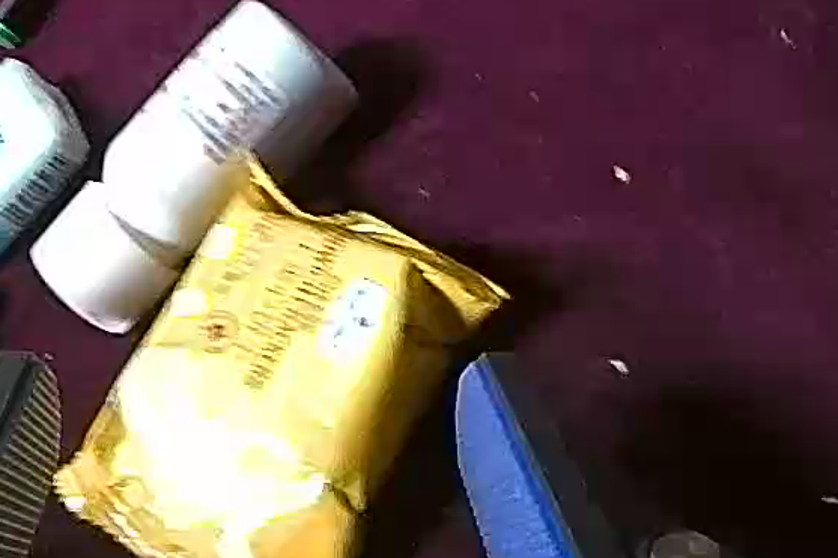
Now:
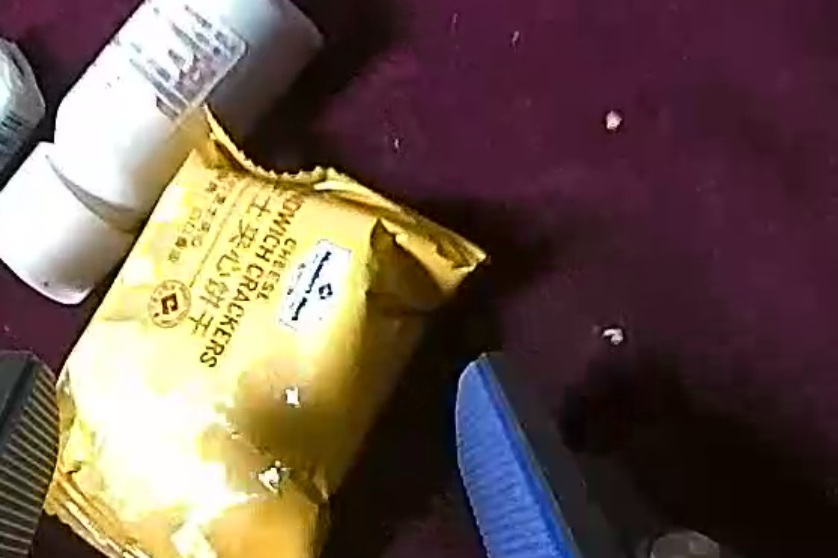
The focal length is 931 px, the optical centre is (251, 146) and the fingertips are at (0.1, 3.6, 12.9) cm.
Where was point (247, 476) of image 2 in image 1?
[288, 489]
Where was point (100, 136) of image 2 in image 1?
[148, 178]
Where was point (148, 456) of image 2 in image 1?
[193, 471]
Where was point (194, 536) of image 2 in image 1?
[237, 544]
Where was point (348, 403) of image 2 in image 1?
[380, 427]
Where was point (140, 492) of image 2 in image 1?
[184, 503]
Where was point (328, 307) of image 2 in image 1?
[364, 338]
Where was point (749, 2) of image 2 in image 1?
[756, 65]
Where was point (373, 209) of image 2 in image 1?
[406, 250]
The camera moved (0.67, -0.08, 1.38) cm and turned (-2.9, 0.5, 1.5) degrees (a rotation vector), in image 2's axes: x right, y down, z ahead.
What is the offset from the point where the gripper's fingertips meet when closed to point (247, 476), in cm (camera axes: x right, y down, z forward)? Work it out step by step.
Same point in image 1: (288, 489)
Lens distortion: small
With the camera's turn undone = (288, 489) rotated by (2.9, -0.5, -1.5) degrees = (288, 435)
Parallax in x = 288 − 247 = 41 px
Pixels from centre = 288 − 251 = 37 px
Depth = (focal length × move right − pixels from centre × move ahead) / parallax = (931 × 0.67 − 37 × 1.38) / 41 = (623.77 − 51.06) / 41 = 572.71 / 41 = 14.0 cm
Right of the camera ≈ -0.1 cm
Down from the camera ≈ 5.2 cm
From the fingertips = (right, down, depth) − fingertips = (-0.1, 5.2, 14.0) − (0.1, 3.6, 12.9) = (-0.2, 1.6, 1.1) cm
Between the fingers? maybe
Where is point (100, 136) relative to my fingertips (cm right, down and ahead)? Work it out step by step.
Same point in image 1: (148, 178)
Lens distortion: small
With the camera's turn undone = (148, 178) rotated by (2.9, -0.5, -1.5) degrees = (140, 134)
Parallax in x = 140 − 100 = 40 px
Pixels from centre = 140 − 251 = -111 px
Depth = (focal length × move right − pixels from centre × move ahead) / parallax = (931 × 0.67 − (-111) × 1.38) / 40 = (623.77 − (-153.18)) / 40 = 776.95 / 40 = 19.4 cm
Right of the camera = (x − centre x) × depth / focal length = (100 − 251) × 19.4 / 931 = -3.1 cm
Down from the camera = (y − centre y) × depth / focal length = (136 − 146) × 19.4 / 931 = -0.2 cm
From the fingertips = (right, down, depth) − fingertips = (-3.1, -0.2, 19.4) − (0.1, 3.6, 12.9) = (-3.2, -3.8, 6.5) cm
Between the fingers? no
